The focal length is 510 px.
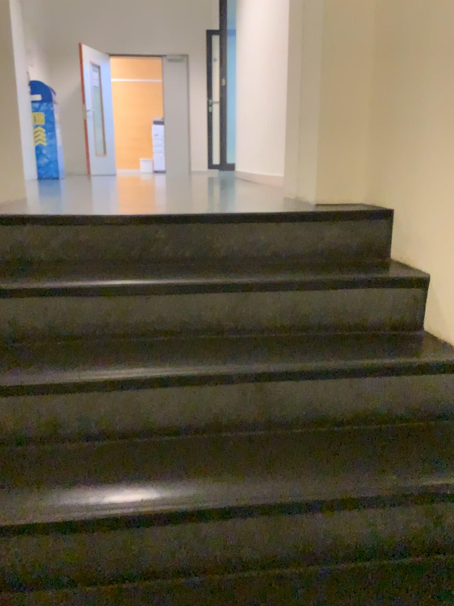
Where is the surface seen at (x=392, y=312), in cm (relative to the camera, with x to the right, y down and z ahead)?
(50, 5, 152)

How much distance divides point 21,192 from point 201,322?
1.24 metres

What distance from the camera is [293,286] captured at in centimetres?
149

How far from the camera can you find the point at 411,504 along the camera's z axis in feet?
3.50

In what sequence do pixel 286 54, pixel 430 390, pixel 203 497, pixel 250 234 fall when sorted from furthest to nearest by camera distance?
1. pixel 286 54
2. pixel 250 234
3. pixel 430 390
4. pixel 203 497

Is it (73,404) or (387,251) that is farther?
(387,251)

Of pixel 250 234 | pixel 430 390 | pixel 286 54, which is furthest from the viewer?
pixel 286 54

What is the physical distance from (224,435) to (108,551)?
1.21ft

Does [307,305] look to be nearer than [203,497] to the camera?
No

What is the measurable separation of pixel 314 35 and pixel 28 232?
1283 mm

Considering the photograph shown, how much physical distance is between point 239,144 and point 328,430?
3.27 m

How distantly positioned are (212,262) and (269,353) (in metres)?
0.39

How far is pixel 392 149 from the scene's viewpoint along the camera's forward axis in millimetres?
1679

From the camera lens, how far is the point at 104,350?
4.61 ft

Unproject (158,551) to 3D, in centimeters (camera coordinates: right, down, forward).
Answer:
(-14, 51, 102)

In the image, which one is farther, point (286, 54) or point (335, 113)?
point (286, 54)

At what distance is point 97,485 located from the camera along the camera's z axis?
1.06 meters

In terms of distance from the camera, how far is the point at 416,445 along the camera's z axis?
1.24 m

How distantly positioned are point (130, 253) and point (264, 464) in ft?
2.68

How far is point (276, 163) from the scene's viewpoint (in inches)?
155

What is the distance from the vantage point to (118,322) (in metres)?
1.43

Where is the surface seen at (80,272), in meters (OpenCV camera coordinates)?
(-0.46, -0.08, 1.61)

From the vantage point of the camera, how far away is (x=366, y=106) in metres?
1.85
